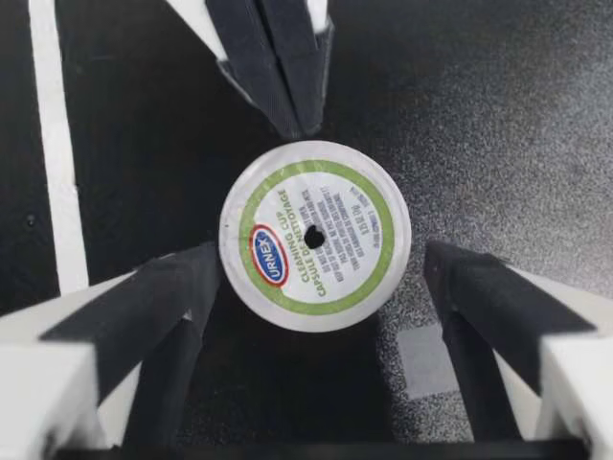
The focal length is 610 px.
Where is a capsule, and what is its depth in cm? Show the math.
Position in the image: (315, 235)
Opposite edges: (219, 236), (410, 236)
Size in pixels = 410 - 219 = 191 px
Real size ≈ 4.9 cm
Depth = focal length × real size / size in pixels = 610 × 4.9 / 191 = 15.6 cm
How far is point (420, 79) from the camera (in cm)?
19.9
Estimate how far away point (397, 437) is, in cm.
18.4
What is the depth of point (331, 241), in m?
0.157
